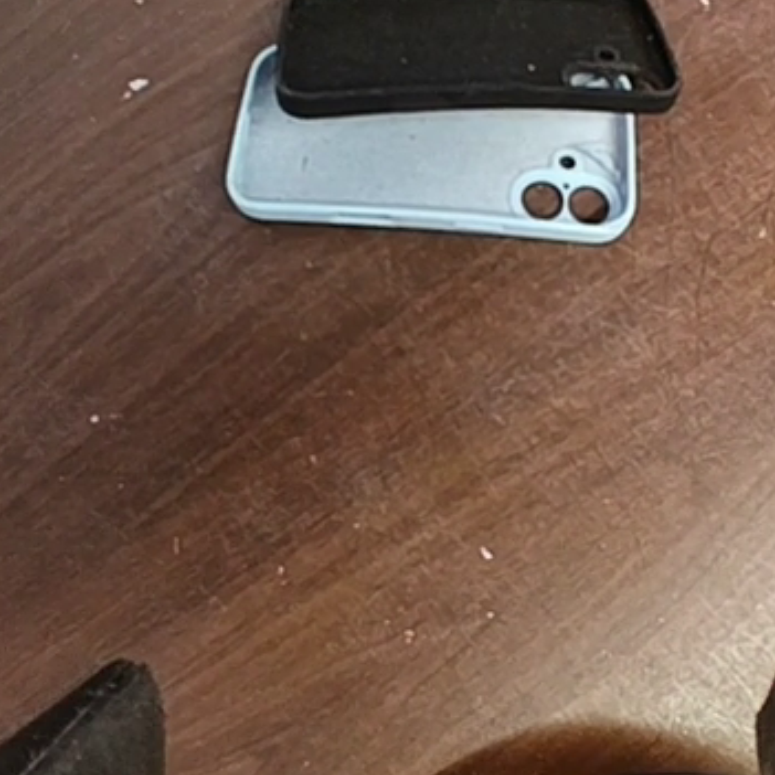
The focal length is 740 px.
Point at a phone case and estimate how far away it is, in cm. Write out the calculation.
Pixel: (475, 168)
Edge pixels: (237, 128), (634, 203)
Size in pixels = sqrt((634 - 237)**2 + (203 - 128)**2) = 404 px
Actual size ~ 15.5 cm
Distance = focal length * actual size / size in pixels = 740 * 15.5 / 404 = 28.4 cm
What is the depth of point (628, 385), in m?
0.260
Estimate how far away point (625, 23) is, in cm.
28.1
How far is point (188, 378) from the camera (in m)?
0.260
